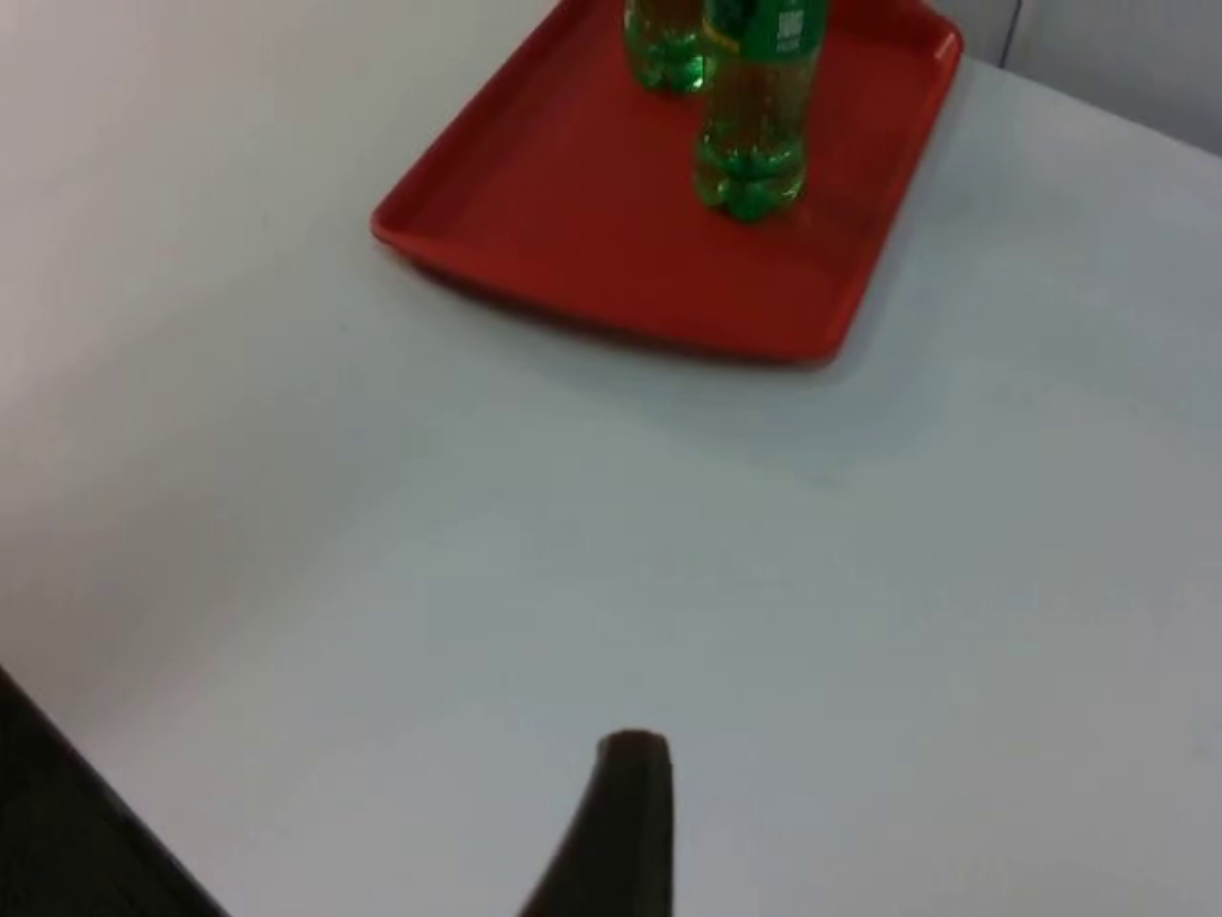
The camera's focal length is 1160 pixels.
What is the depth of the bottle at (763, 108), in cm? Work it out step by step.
Actual span ≈ 5.1 cm
Edge pixels: (708, 105), (807, 111)
Apparent span = √((807 - 708)² + (111 - 105)²) = 99 px
Depth = focal length × actual span / apparent span = 1160 × 5.1 / 99 = 59.8 cm
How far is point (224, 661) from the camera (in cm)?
45.9
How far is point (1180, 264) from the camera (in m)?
0.627
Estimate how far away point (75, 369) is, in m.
0.562
